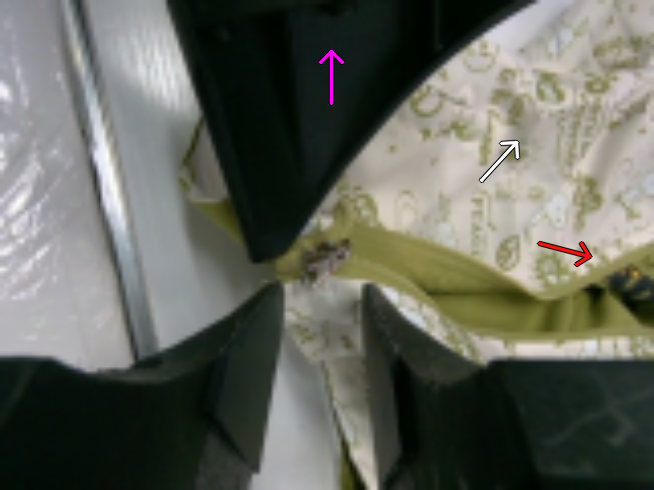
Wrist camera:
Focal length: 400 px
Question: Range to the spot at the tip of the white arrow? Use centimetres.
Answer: 29.3 cm

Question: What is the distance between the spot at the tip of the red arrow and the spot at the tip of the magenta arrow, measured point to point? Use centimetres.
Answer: 34.8 cm

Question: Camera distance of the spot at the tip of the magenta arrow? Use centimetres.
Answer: 10.0 cm

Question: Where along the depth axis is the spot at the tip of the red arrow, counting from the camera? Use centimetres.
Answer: 35.6 cm

